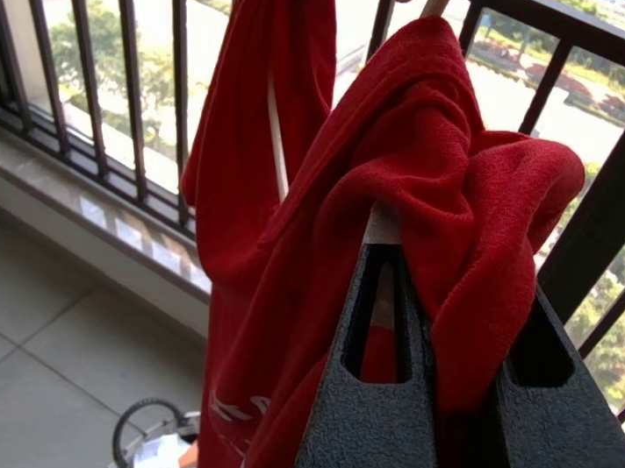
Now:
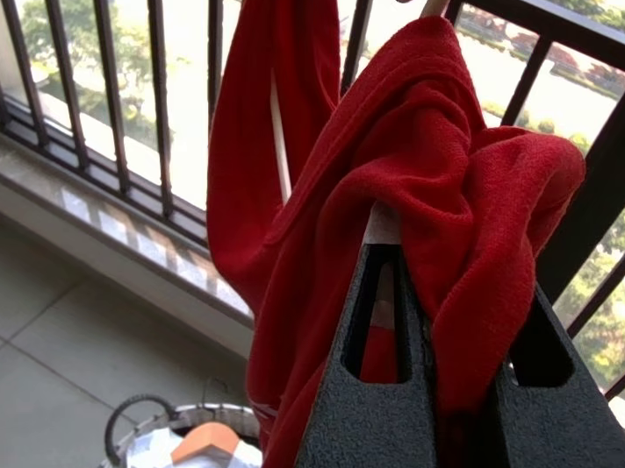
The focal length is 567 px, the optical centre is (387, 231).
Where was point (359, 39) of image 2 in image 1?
hidden
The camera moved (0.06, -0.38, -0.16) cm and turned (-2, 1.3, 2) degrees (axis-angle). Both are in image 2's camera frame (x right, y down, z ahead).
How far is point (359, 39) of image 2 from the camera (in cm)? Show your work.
In image 1: hidden, so can't triangulate
Depth: about 81.5 cm
